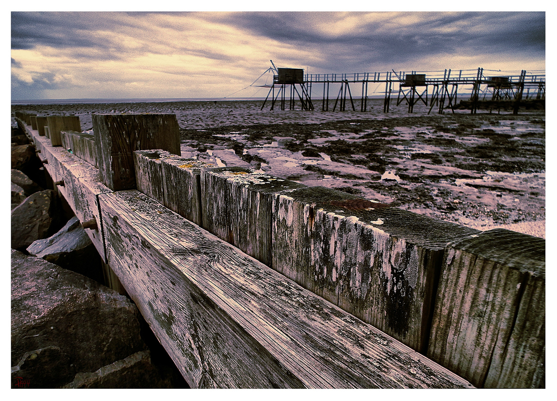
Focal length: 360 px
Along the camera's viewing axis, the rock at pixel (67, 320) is 1.4 m out.
